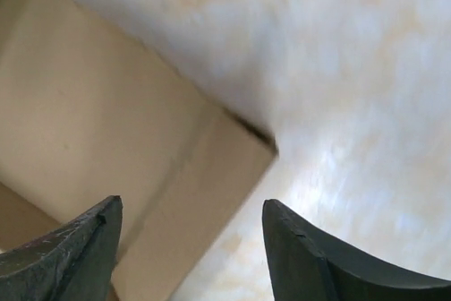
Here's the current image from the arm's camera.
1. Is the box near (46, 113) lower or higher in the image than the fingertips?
higher
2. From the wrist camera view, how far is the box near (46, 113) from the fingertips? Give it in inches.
8.4
